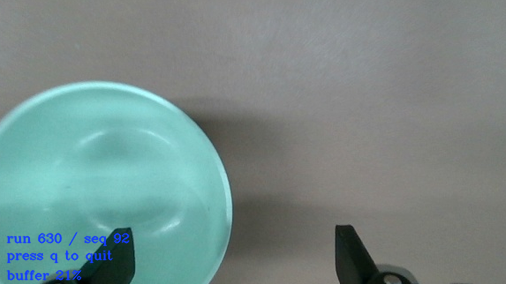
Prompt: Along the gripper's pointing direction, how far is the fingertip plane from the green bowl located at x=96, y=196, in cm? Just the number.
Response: 5.6

